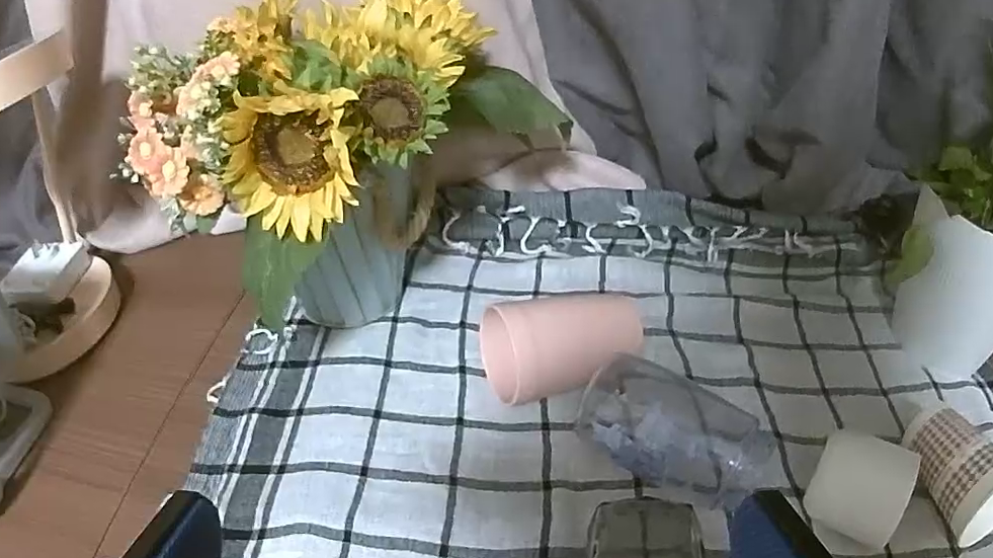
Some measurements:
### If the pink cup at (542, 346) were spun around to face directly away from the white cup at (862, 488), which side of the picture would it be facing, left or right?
left

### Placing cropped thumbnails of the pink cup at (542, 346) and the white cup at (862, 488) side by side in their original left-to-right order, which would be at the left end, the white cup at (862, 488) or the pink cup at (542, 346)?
the pink cup

